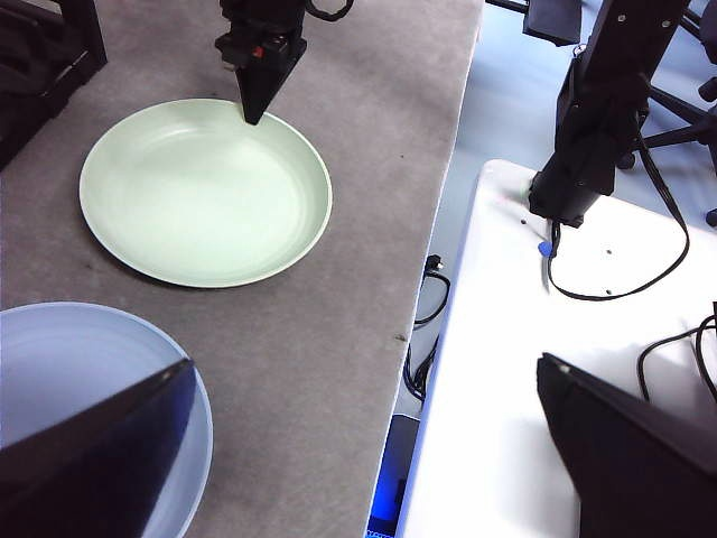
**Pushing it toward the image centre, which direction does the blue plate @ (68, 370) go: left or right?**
right

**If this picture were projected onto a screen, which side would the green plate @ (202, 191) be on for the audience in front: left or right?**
left

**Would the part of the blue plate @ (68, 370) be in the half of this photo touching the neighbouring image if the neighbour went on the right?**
no

